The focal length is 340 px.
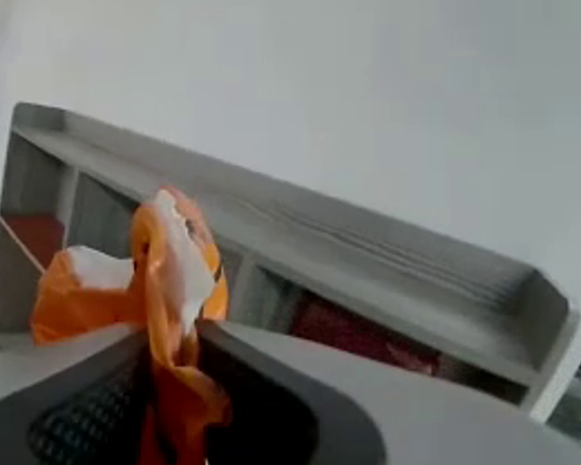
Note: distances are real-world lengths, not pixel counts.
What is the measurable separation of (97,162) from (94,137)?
0.171 meters

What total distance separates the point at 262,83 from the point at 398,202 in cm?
23.2

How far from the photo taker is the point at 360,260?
369 mm

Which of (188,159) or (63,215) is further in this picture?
(63,215)

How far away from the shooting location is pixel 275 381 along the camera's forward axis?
0.078 metres

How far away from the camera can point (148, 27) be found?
0.499 meters

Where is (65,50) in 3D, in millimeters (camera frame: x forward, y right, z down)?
(616, -534, -440)

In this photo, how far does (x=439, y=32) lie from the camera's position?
33.9cm

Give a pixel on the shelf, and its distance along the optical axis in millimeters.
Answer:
(374, 247), 393 millimeters

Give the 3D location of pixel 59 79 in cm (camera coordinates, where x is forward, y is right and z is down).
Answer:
(63.4, -55.7, -36.8)

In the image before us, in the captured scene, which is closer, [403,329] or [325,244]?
[403,329]

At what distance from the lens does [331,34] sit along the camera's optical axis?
38.5 centimetres

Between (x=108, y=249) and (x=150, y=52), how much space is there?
0.365m

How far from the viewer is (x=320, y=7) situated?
0.383m

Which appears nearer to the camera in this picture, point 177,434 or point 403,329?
point 177,434

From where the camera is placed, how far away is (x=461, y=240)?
36.3cm

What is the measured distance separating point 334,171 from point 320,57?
0.145m

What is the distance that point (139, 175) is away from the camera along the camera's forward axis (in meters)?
0.452

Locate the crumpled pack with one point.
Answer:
(153, 282)
